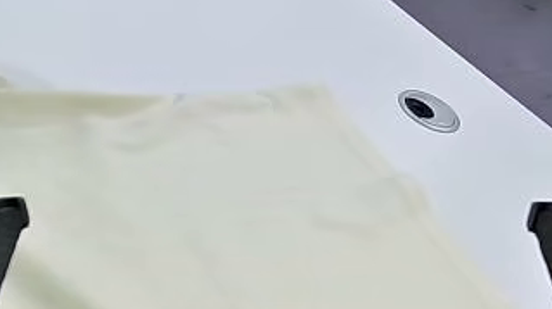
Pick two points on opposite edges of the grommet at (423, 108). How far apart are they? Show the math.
Actual size ≈ 5.7 cm
Edge pixels: (400, 97), (459, 126)
Size in the image = √((459 − 400)² + (126 − 97)²) = 66 px
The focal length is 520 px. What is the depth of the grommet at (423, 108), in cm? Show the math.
Depth = focal length × actual size / size in the image = 520 × 5.7 / 66 = 44.9 cm
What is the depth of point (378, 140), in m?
0.400
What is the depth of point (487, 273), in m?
0.329
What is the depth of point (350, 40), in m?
0.514
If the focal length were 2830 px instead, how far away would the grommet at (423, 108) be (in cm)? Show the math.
Depth = focal length × actual size / size in the image = 2830 × 5.7 / 66 = 244.4 cm
